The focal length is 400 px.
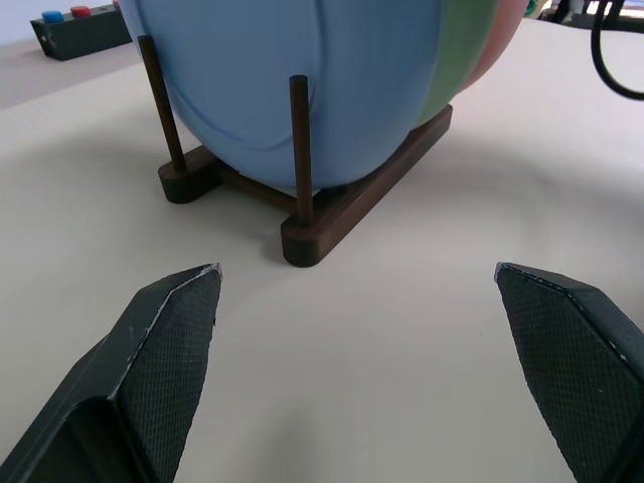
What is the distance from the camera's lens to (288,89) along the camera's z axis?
0.180 metres

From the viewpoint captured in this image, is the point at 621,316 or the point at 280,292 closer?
the point at 621,316

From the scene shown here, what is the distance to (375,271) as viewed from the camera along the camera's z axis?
0.217 m

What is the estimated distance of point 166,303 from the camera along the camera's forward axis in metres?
0.072

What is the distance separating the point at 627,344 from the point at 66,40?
2.082 feet

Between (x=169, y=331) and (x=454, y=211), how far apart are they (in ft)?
0.721

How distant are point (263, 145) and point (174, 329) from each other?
0.511ft

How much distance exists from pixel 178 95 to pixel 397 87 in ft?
0.436

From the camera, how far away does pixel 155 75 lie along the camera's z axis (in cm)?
22.0

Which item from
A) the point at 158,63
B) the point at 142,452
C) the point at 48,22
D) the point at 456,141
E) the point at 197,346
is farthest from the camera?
the point at 48,22

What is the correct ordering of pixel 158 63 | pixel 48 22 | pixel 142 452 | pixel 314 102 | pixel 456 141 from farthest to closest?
pixel 48 22 > pixel 456 141 > pixel 158 63 > pixel 314 102 > pixel 142 452

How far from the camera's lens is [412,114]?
184 mm

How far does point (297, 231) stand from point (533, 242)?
139 millimetres

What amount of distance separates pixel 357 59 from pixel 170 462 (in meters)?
0.148

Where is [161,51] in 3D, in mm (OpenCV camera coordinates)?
(-89, -105, 217)

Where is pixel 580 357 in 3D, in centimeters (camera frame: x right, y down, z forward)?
(4.6, 2.1, 6.9)

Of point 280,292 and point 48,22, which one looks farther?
point 48,22

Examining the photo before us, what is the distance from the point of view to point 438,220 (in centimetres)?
24.9

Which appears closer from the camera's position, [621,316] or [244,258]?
[621,316]

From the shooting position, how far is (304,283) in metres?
0.211

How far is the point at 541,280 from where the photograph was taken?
82 millimetres

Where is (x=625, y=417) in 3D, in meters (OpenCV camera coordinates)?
(0.046, 0.027, 0.059)

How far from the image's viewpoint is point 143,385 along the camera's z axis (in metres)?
0.062
